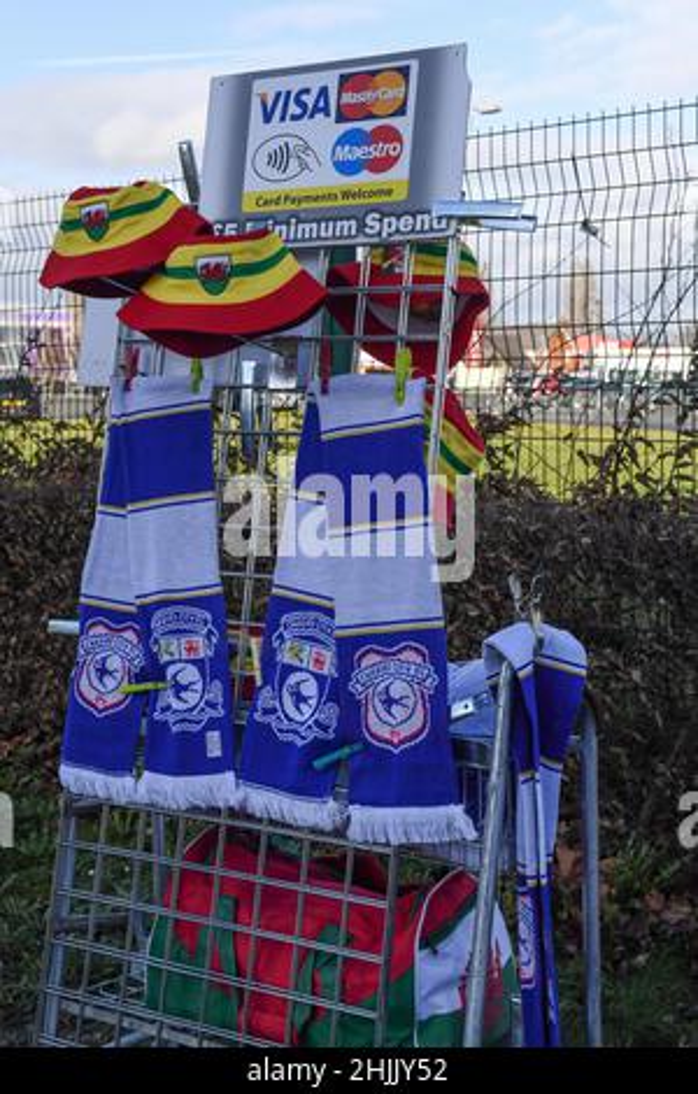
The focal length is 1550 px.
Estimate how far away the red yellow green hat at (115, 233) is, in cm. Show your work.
Edge pixels: (55, 234), (212, 234)
Actual size: about 35.9 cm
Apparent size = 212 - 55 = 157 px
Depth = focal length * actual size / apparent size = 1550 * 35.9 / 157 = 354.4 cm
